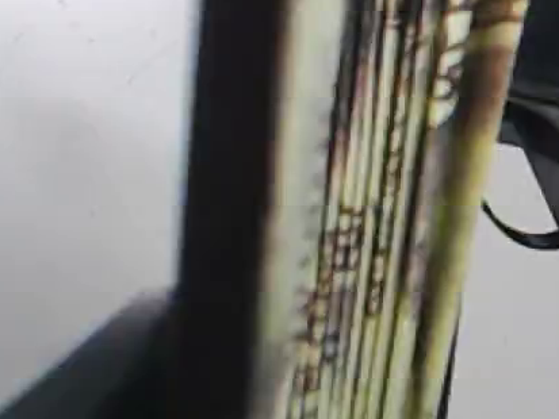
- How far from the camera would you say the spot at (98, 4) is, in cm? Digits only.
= 39.7
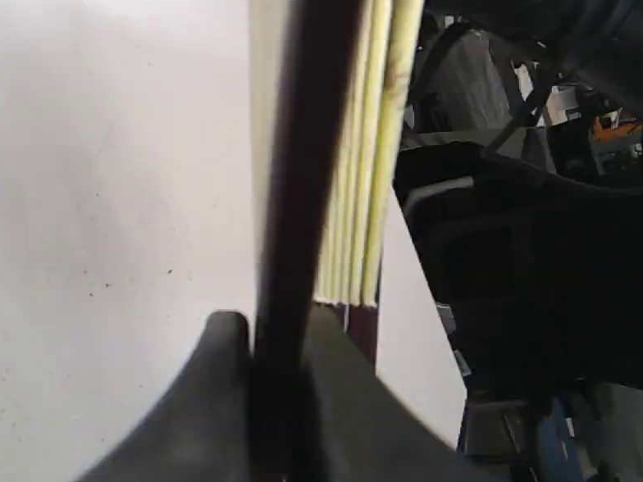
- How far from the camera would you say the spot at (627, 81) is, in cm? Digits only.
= 35.7
